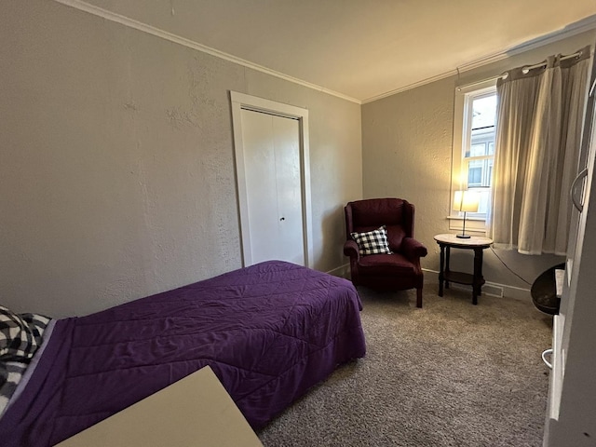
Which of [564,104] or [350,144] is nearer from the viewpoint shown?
[564,104]

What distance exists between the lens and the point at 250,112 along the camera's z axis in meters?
2.49

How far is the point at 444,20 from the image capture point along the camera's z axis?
189cm

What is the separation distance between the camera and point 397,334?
2.12 meters

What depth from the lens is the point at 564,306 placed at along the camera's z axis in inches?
45.4

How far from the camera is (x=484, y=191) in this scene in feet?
9.09

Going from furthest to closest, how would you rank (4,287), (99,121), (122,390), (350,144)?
(350,144) → (99,121) → (4,287) → (122,390)

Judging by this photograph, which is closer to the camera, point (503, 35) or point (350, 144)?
point (503, 35)

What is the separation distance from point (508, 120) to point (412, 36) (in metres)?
1.26

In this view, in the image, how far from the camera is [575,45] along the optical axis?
210 centimetres

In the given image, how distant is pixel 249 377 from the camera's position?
4.07 ft

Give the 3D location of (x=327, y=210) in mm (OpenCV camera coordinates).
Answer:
(392, -168, 3352)

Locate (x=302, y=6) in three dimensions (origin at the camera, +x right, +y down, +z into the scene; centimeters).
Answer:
(3, -145, 168)

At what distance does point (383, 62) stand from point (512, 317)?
2.71m

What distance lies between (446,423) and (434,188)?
2495mm

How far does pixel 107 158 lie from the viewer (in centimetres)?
170

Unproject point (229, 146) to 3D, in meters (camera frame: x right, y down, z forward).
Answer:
(-0.63, -0.71, 2.32)

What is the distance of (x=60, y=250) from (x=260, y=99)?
2.02 meters

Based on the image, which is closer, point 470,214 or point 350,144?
point 470,214

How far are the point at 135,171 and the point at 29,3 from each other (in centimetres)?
101

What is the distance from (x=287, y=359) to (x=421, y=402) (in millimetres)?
829

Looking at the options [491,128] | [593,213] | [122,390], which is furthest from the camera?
[491,128]

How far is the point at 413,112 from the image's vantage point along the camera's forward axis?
3170 millimetres
